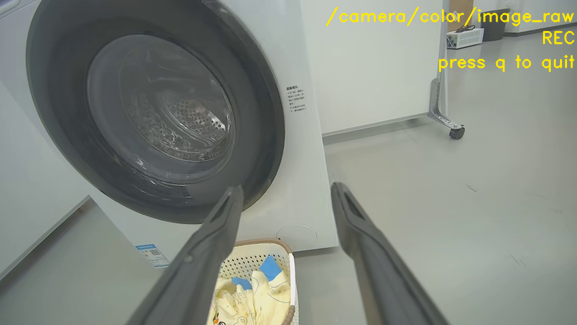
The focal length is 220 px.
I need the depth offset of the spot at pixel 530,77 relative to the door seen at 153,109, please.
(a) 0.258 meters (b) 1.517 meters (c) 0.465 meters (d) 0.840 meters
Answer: d
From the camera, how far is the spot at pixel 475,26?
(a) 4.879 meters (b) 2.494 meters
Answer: b
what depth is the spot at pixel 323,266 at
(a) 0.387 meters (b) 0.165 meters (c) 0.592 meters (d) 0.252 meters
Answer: c
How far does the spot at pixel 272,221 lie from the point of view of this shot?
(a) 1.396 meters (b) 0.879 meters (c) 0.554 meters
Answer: c
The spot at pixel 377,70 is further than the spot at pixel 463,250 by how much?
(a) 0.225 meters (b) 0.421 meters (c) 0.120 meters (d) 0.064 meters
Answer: b
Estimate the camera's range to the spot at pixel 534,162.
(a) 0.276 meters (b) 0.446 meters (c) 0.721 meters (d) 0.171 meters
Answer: c
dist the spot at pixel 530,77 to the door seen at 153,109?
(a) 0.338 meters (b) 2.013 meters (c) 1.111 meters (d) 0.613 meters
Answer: b
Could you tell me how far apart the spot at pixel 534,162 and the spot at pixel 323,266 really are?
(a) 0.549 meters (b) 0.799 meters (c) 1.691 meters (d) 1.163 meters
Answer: b
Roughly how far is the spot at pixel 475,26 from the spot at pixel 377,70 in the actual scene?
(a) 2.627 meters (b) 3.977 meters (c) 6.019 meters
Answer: a
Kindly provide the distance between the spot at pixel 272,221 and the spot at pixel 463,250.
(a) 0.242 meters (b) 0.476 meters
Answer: b
